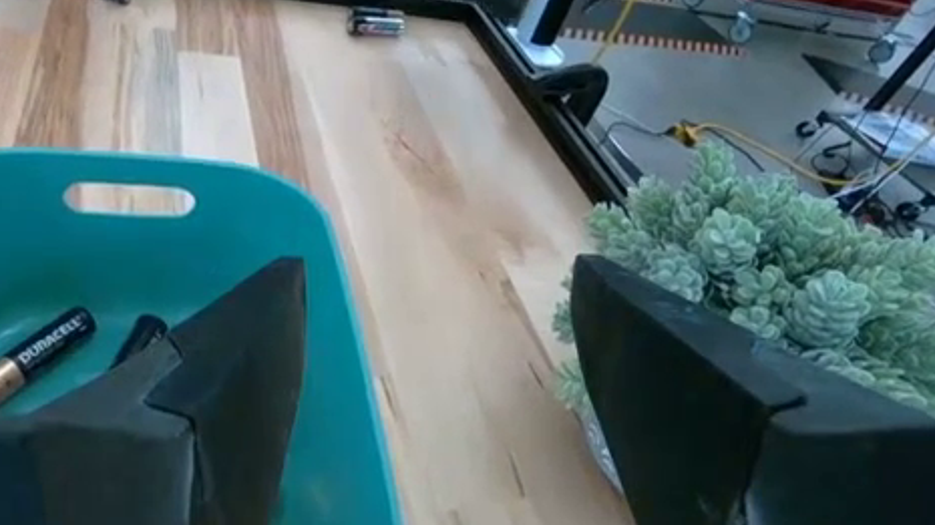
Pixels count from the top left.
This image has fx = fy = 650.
If the gripper moved left, as seen from its wrist camera, would that carry it toward the small black cylindrical battery at (5,379)?
Yes

To shift a digital zoom from framing the small green plant at (746,244) to framing the small black cylindrical battery at (5,379), which horizontal direction must the view pan in the image, right or left?
Left

To retreat from the small green plant at (746,244), should a gripper at the image's centre head right or left in the picture?
Left

